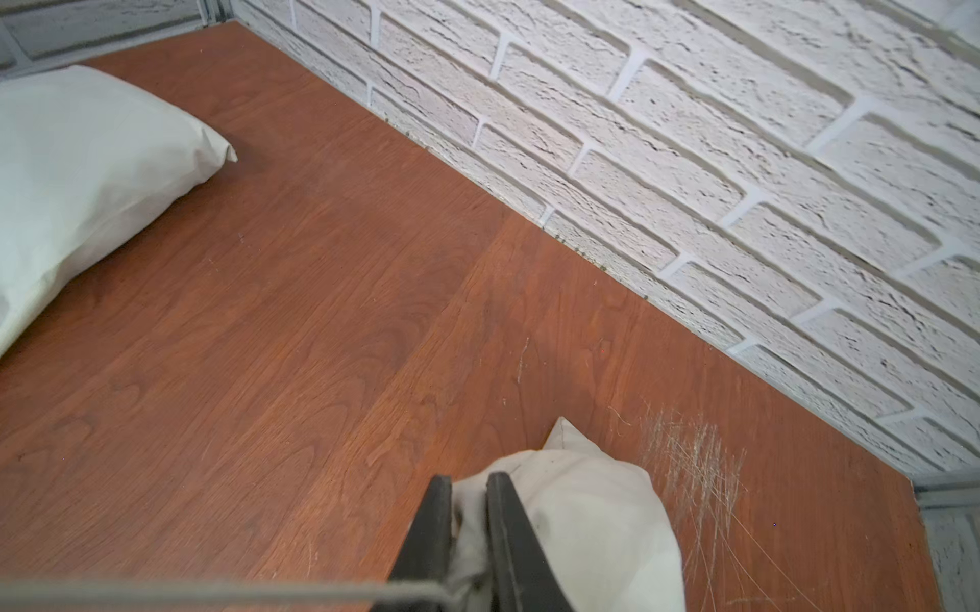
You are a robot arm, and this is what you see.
[request] how far left-right is the larger cream bag located at (103,151) relative to the hand
Measure in cm. Reply in plain English.
[reply] About 30.9 centimeters left.
[request] Given the wrist camera frame, should the end effector be moved up or down to point directly at the larger cream bag located at (103,151)? Reply in plain English.
[reply] Up, toward the larger cream bag located at (103,151).
[request] How far is the larger cream bag located at (103,151) from where the picture was taken (cm)? Reply in plain English.
[reply] Roughly 28.5 centimeters.
